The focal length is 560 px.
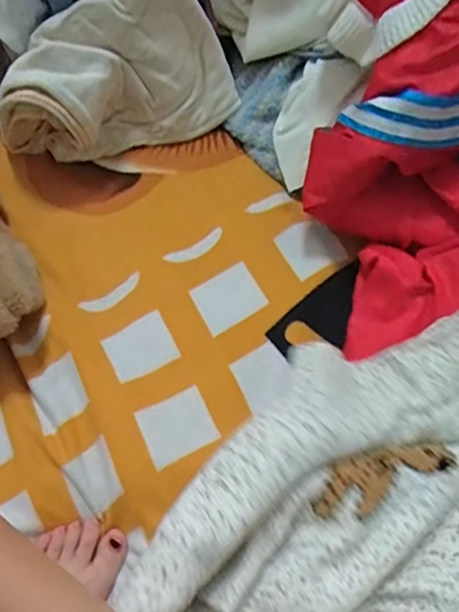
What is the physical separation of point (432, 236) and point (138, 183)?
32.8 cm

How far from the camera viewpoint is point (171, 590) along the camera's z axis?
0.341 metres

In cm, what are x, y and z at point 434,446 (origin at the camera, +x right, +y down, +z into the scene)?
(15.9, 11.0, 44.2)

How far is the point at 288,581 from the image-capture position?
0.384 m

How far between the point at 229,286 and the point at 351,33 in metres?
0.260

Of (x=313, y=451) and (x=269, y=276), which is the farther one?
(x=269, y=276)

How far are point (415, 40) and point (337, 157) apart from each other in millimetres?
109

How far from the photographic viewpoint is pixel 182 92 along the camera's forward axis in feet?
2.135

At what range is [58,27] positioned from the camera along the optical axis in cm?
57.2

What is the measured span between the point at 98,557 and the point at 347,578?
217 mm

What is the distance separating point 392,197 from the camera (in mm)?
552

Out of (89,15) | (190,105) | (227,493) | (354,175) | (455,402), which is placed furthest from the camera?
(190,105)

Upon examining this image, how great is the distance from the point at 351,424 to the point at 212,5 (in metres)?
0.494

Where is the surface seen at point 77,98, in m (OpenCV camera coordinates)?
(-0.156, -0.211, 0.574)

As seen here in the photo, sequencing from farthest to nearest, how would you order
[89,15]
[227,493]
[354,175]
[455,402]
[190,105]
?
[190,105]
[89,15]
[354,175]
[455,402]
[227,493]

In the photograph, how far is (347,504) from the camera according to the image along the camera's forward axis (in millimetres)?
404

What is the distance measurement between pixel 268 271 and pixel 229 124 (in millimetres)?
200

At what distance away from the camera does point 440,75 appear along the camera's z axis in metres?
0.486

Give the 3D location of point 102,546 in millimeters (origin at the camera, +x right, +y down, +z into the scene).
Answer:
(-113, 213, 477)

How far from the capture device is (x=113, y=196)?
639 mm

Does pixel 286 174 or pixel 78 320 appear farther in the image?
pixel 286 174

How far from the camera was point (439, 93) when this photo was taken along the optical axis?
48.8cm

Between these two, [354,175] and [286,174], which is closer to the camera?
[354,175]
